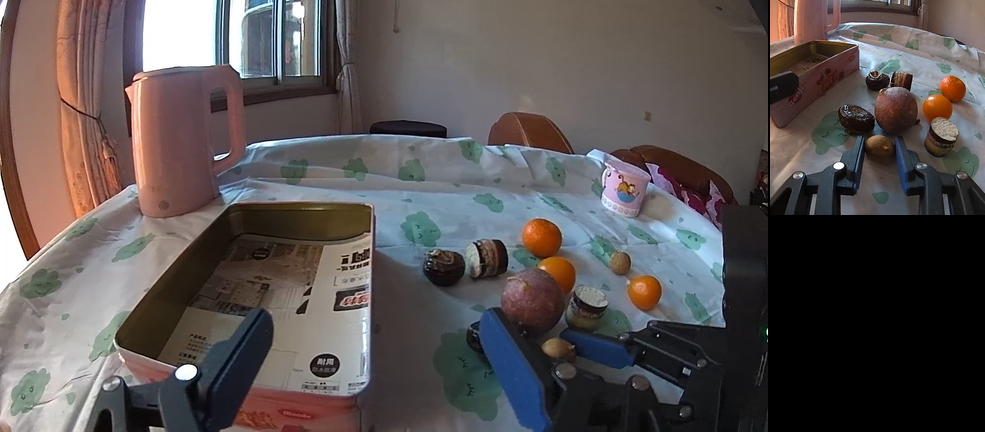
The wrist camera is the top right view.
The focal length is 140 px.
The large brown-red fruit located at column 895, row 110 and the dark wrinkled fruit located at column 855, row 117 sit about 1.5 in from each other.
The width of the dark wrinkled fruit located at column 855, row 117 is 1.5 in.
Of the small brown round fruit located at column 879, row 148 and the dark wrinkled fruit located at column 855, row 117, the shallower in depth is the small brown round fruit.
